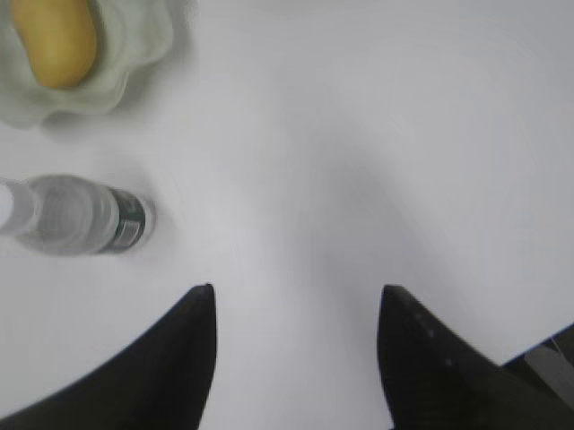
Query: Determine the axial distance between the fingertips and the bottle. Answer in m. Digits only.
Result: 0.156
